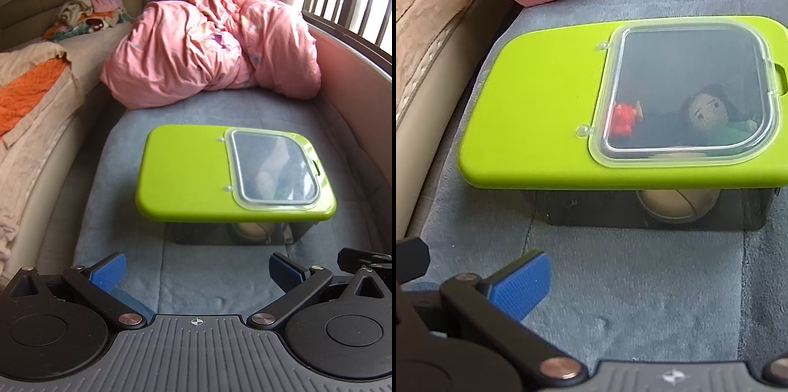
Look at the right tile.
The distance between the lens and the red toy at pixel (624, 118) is 15 inches.
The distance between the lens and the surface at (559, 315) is 18 inches.
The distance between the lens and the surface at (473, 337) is 3 inches.
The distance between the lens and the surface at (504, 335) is 3 inches.
